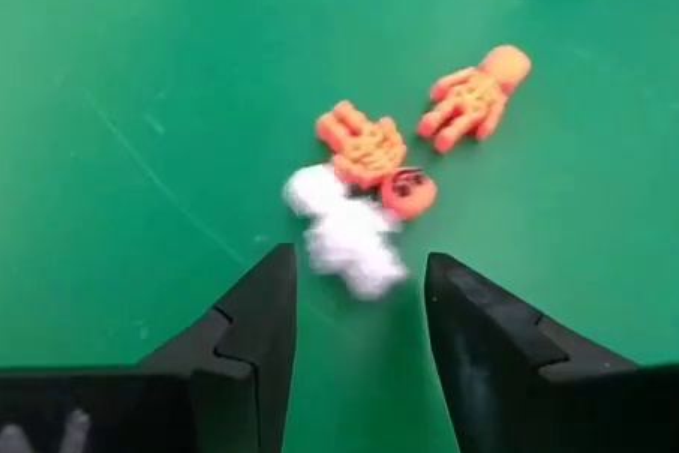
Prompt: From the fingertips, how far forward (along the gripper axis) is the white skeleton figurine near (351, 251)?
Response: 0.9 centimetres.

